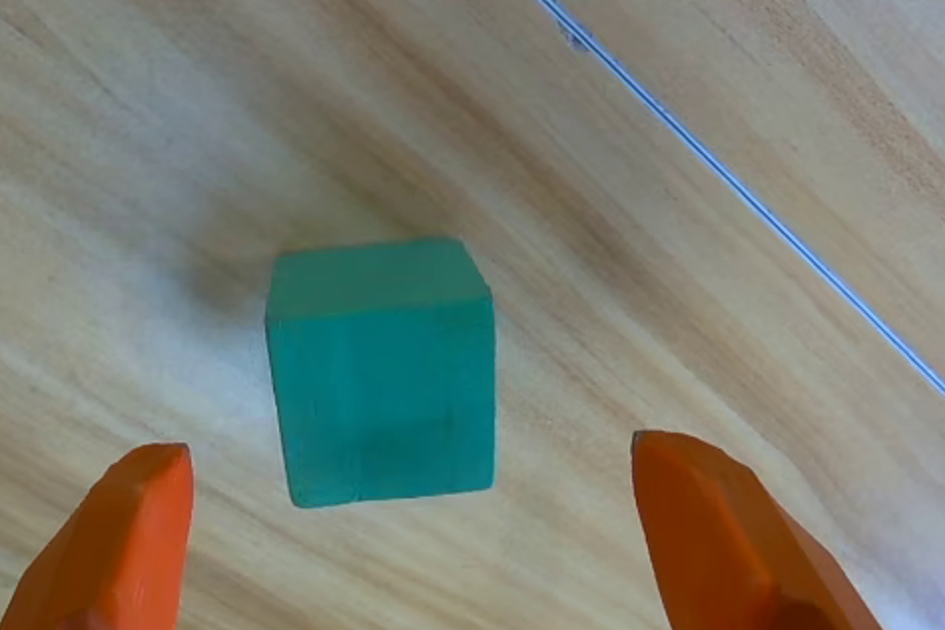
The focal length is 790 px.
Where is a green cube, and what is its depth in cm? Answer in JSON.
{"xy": [381, 327], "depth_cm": 13.8}
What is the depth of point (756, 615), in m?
0.099
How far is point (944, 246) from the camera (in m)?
0.180
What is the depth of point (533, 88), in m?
0.159
